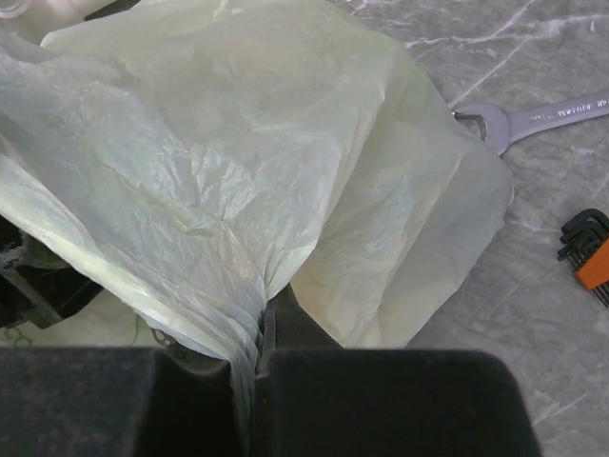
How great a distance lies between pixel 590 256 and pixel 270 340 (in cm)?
31.7

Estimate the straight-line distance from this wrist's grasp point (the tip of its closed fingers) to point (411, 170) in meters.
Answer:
0.09

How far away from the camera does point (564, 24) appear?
337 mm

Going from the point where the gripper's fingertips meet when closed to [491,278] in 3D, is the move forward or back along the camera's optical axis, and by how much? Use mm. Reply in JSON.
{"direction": "forward", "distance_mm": 170}

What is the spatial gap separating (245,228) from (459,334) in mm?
245

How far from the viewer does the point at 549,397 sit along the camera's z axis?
31.3cm

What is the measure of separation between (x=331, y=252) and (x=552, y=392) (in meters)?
0.25

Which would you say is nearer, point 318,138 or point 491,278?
point 318,138

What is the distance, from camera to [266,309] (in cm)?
10.3

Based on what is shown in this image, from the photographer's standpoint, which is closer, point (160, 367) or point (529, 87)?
point (160, 367)

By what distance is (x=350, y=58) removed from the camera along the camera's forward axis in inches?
7.57

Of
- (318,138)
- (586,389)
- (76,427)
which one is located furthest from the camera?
(586,389)

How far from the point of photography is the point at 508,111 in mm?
330

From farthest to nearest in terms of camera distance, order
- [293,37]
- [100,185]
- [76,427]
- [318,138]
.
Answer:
[293,37] → [318,138] → [100,185] → [76,427]

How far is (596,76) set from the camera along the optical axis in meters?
0.34

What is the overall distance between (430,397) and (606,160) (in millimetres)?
380

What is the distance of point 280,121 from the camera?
0.16 meters

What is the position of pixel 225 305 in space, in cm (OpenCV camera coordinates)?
(-1.9, 1.9, 10.1)

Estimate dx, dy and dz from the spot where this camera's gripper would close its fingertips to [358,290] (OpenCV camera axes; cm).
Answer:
(3.6, 0.9, 3.3)

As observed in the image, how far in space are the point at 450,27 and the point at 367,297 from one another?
0.26 meters

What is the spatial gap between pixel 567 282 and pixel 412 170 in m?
0.21

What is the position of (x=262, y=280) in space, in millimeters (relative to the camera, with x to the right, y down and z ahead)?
(-12, 15, 119)

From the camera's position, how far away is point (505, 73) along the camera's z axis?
13.07 inches

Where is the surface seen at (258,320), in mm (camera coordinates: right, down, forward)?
(-11, 22, 98)

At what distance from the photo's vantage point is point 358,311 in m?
0.18

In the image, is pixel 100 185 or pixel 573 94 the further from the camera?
pixel 573 94

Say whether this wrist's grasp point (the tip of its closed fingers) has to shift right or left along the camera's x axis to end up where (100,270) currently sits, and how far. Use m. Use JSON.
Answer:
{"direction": "left", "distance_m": 0.035}
